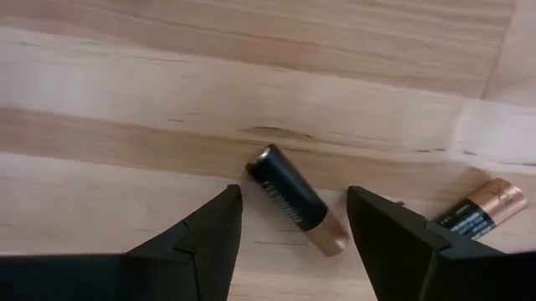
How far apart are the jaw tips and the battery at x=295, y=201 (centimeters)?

1.1

